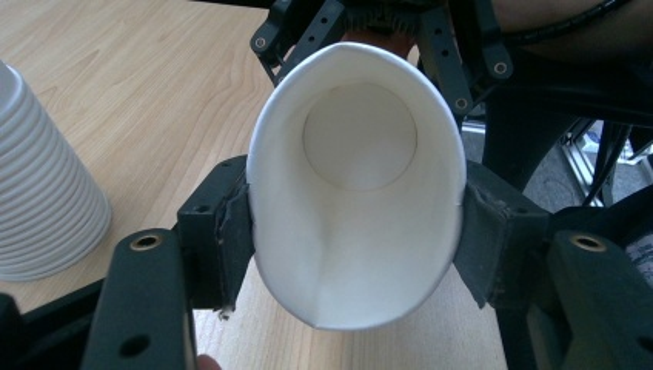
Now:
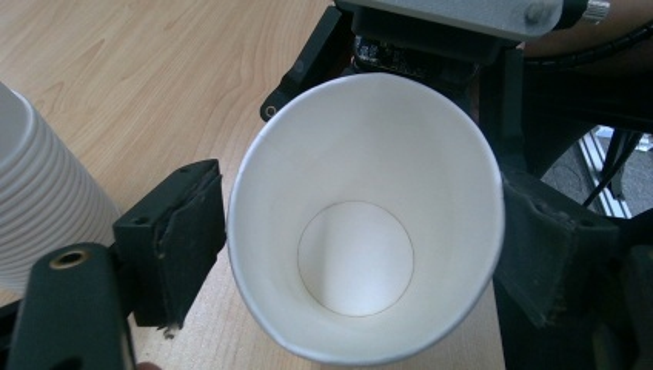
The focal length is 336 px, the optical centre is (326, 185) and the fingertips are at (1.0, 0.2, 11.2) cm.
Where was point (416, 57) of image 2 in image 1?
[399, 5]
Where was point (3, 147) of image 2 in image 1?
out of view
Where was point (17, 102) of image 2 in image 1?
[7, 72]
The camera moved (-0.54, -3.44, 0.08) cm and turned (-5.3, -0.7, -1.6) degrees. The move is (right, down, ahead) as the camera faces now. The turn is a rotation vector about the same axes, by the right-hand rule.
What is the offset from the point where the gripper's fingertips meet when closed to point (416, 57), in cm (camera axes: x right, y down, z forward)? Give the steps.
Same point in image 1: (399, 5)
Lens distortion: small
With the camera's turn undone = (399, 5) rotated by (5.3, 0.7, 1.6) degrees = (413, -35)
Parallax in y = -35 - 57 = -92 px
Pixels from centre = -35 - 185 = -220 px
Depth = (focal length * move down - pixels from centre * move ahead) / parallax = (336 * (-3.44) - (-220) * 0.08) / (-92) = (-1155.84 - (-17.6)) / (-92) = -1138.24 / (-92) = 12.4 cm
Right of the camera = (x - centre x) * depth / focal length = (416 - 326) * 12.4 / 336 = 3.3 cm
Down from the camera = (y - centre y) * depth / focal length = (57 - 185) * 12.4 / 336 = -4.7 cm
From the fingertips = (right, down, depth) - fingertips = (3.3, -4.7, 12.4) - (1.0, 0.2, 11.2) = (2.3, -4.9, 1.2) cm
Would closing now pinch that exact spot? no
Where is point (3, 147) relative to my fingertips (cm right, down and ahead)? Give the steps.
Same point in image 1: out of view, so can't triangulate
Estimated depth ~ 13.7 cm
Right of the camera = (x - centre x) * depth / focal length = (3 - 326) * 13.7 / 336 = -13.2 cm
Down from the camera = (y - centre y) * depth / focal length = (147 - 185) * 13.7 / 336 = -1.5 cm
From the fingertips = (right, down, depth) - fingertips = (-13.2, -1.5, 13.7) - (1.0, 0.2, 11.2) = (-14.2, -1.7, 2.5) cm
Would closing now pinch that exact spot? no
